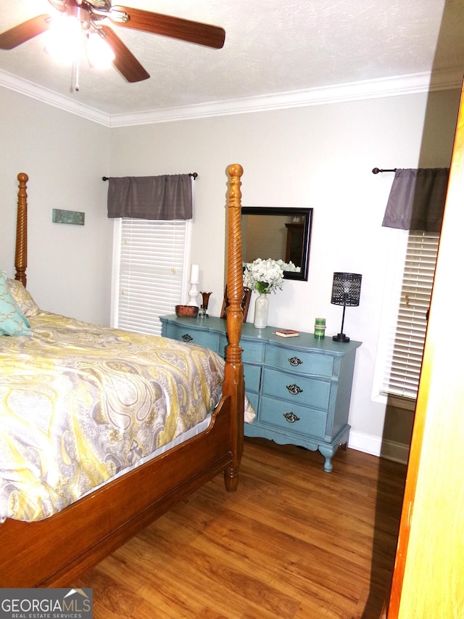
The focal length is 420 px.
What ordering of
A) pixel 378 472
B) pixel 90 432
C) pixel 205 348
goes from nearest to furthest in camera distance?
1. pixel 90 432
2. pixel 205 348
3. pixel 378 472

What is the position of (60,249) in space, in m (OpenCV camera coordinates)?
(-1.60, -0.56, 3.95)

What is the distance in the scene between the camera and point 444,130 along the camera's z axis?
2.80m

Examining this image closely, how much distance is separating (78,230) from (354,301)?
8.87 ft

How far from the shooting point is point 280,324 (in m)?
3.48

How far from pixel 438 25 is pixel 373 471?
2.70 metres

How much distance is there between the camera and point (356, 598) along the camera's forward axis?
70.1 inches

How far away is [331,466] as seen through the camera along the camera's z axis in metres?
2.90

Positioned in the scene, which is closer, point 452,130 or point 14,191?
point 452,130

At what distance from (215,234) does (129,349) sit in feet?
5.83

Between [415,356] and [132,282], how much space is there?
8.95 ft

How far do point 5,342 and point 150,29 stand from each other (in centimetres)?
171

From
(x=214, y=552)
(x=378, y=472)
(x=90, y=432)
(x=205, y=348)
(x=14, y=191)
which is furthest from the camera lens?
(x=14, y=191)

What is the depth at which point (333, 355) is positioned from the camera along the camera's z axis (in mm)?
2771

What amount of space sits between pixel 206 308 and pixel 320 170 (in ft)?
4.81

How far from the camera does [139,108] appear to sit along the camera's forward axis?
3904mm

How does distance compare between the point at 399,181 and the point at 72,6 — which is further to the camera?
the point at 399,181

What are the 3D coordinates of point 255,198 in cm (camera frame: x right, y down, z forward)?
(20, -93, 354)

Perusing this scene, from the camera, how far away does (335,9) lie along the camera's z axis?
215 centimetres

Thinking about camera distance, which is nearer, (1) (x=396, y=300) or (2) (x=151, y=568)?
(2) (x=151, y=568)

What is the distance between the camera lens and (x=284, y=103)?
10.9 feet

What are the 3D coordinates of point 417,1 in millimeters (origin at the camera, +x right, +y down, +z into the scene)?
(892, -1481, 2033)

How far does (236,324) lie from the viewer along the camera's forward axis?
2.35 meters
